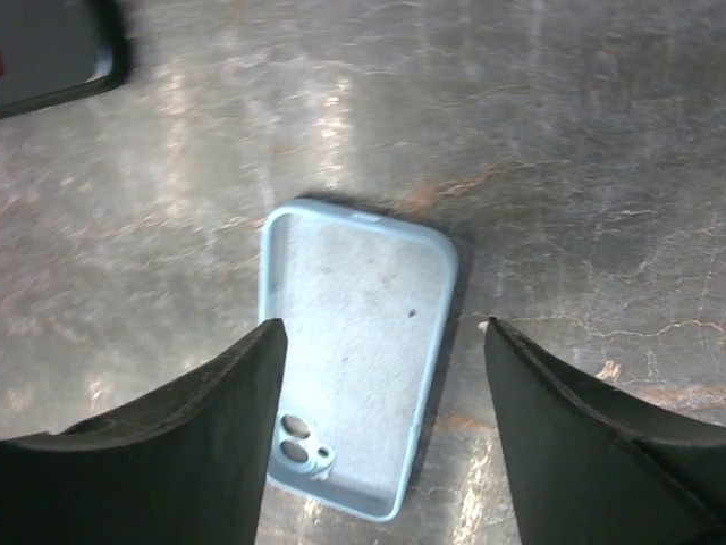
Measured at the fingertips, my distance to the black phone is 19 cm.
Compared with the fingertips, the light blue case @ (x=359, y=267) sits off to the side by 1 cm to the left.
The forward offset of the light blue case from the gripper's fingertips along the gripper's pointing direction is 4 cm.
